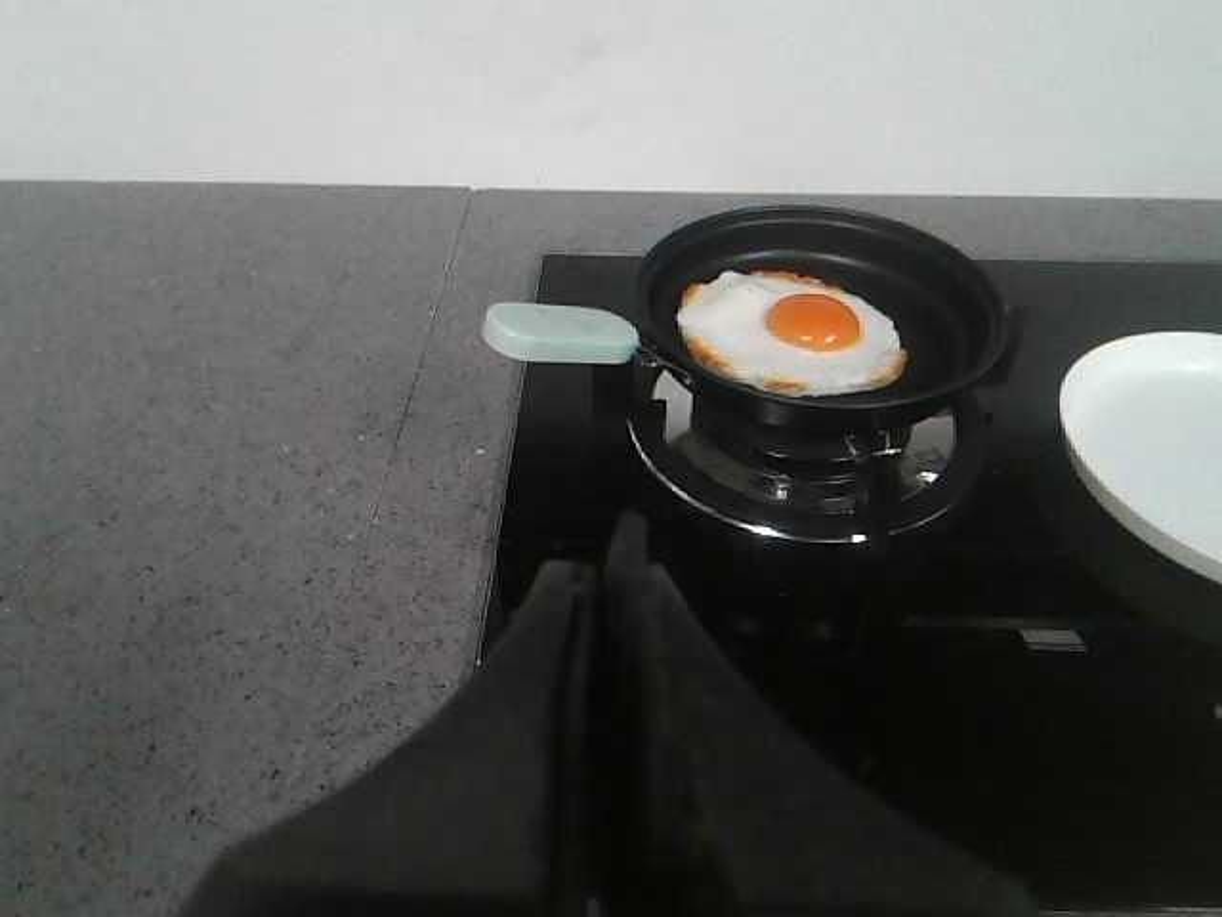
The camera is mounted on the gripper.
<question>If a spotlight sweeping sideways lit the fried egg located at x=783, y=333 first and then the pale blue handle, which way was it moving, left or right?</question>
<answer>left</answer>
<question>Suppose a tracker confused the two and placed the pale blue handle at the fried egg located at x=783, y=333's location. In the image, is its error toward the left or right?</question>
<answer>right</answer>
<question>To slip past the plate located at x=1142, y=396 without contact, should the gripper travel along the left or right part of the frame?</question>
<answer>left</answer>
